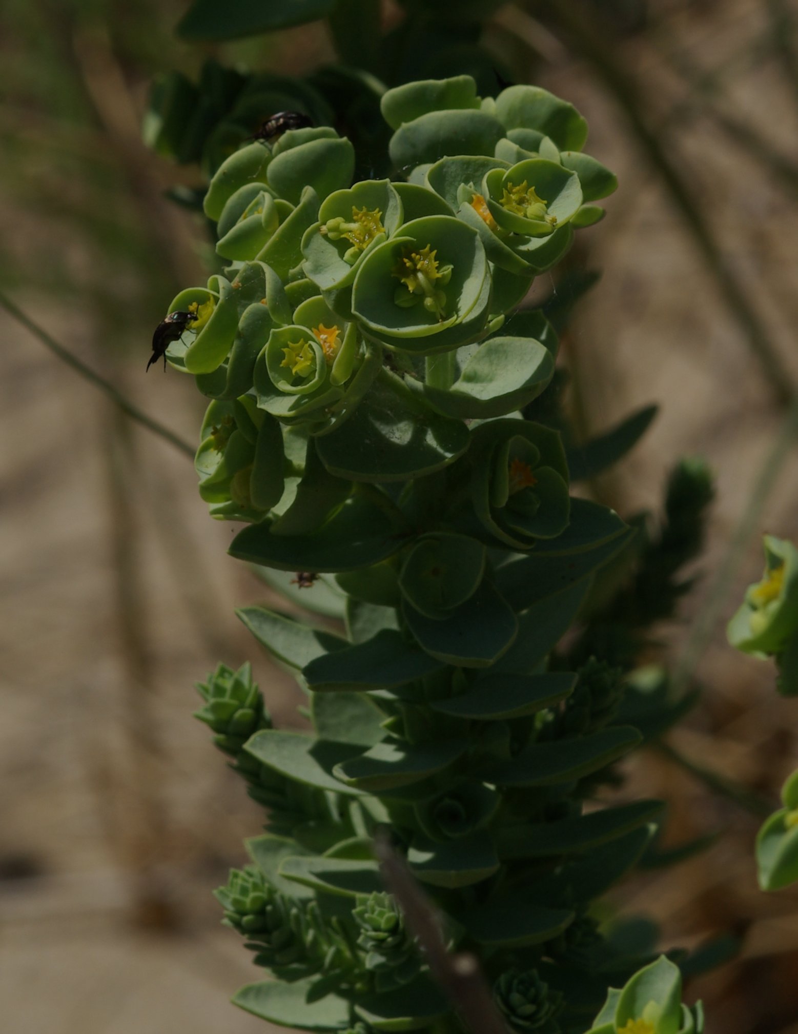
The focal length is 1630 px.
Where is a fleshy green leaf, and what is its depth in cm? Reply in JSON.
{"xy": [329, 542], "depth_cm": 17.0}
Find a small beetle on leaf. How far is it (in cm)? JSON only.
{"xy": [168, 334], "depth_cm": 16.9}
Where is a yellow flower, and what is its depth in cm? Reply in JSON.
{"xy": [355, 227], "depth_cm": 15.8}
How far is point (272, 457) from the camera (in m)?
0.161
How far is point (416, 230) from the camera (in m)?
0.155
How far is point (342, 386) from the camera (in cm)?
15.6
